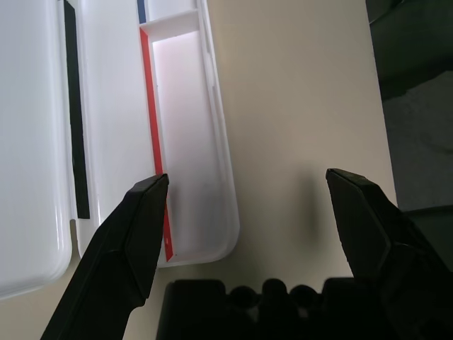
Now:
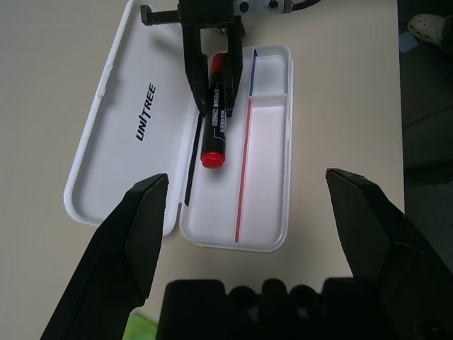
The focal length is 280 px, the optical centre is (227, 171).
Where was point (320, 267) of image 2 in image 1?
[295, 263]
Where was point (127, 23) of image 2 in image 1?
out of view
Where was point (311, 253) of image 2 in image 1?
[279, 247]
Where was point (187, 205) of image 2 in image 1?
[87, 218]
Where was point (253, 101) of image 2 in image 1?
[150, 32]
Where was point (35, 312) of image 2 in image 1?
out of view
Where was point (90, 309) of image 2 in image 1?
on the gripper
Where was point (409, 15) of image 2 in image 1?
out of view
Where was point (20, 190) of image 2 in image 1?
out of view
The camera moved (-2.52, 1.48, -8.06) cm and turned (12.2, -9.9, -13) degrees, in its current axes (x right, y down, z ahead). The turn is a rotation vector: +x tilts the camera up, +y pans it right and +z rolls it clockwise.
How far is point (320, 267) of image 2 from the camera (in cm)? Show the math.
In image 1: (295, 263)
Lens distortion: small
Corrected for the turn = (295, 263) rotated by (-12.2, 9.9, 13) degrees = (325, 365)
Shift in y = 365 - 267 = 98 px
Pixels from centre = 365 - 171 = 194 px
Depth = (focal length · move down - pixels from centre · move ahead) / shift = (280 · 1.48 - 194 · (-8.06)) / 98 = (414.4 - (-1563.64)) / 98 = 1978.04 / 98 = 20.2 cm
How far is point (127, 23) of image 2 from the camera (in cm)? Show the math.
In image 1: out of view, so can't triangulate
Depth ≈ 22.5 cm
